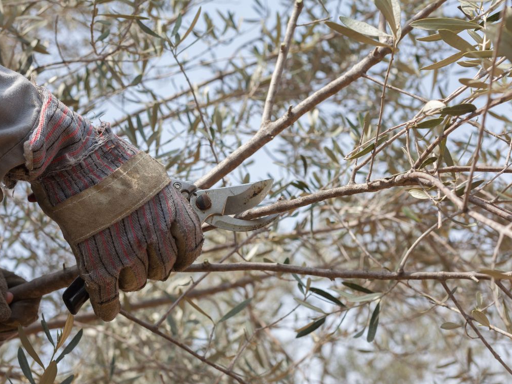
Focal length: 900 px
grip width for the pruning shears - 4.9 cm.
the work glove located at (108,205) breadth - 10.0 cm.
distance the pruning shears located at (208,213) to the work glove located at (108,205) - 9.1 cm.
